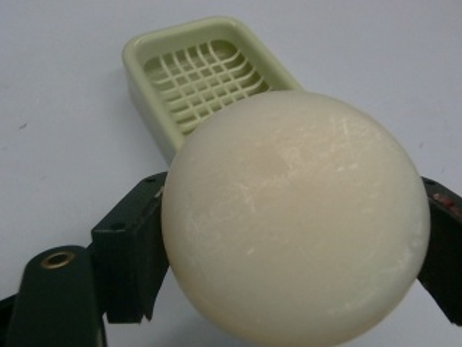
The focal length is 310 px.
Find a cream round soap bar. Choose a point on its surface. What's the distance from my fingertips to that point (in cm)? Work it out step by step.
Where the fingertips would meet: pixel (281, 194), depth ≈ 11.4 cm
Cream round soap bar: pixel (295, 206), depth ≈ 6.9 cm
Forward = object depth - fingertip depth = 6.9 - 11.4 = -4.5 cm
Right of the fingertips ≈ -0.1 cm
Down from the fingertips ≈ 0.0 cm
Distance = √(forward² + right² + down²) = √((-4.5)² + (-0.1)² + 0.0²) = 4.5 cm
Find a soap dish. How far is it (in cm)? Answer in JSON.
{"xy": [199, 64], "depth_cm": 21.4}
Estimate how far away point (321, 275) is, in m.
0.064
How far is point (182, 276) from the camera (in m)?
0.069
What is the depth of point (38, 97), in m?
0.198
